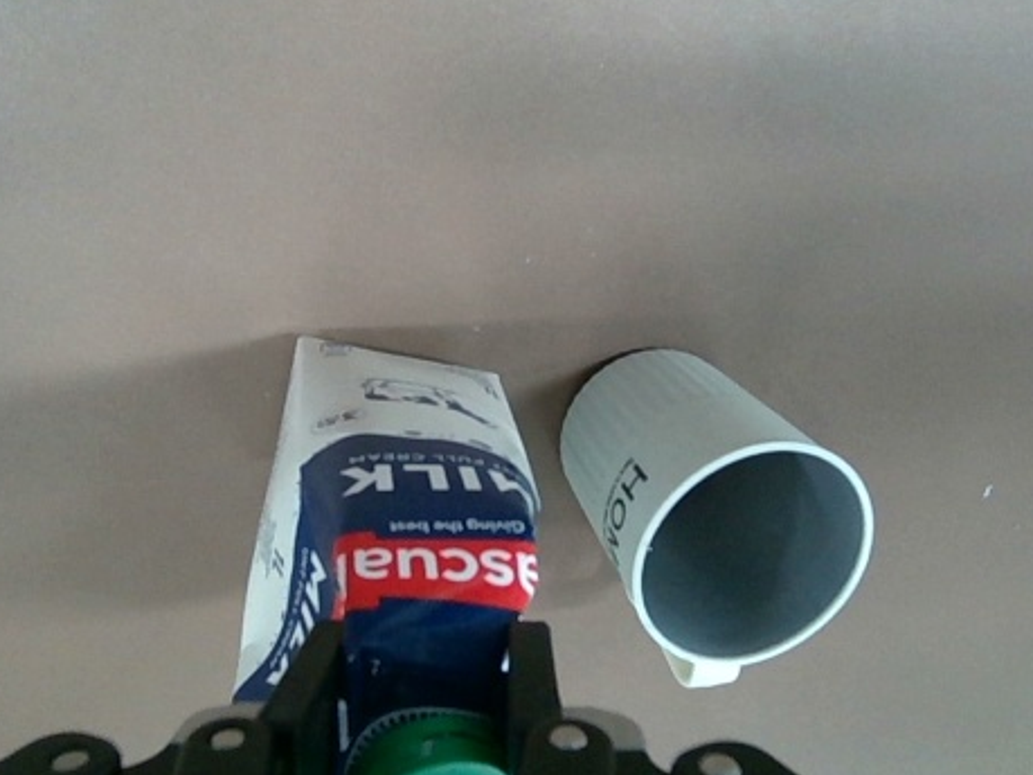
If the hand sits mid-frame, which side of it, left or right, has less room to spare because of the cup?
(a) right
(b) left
(a) right
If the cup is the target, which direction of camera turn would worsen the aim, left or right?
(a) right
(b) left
(b) left
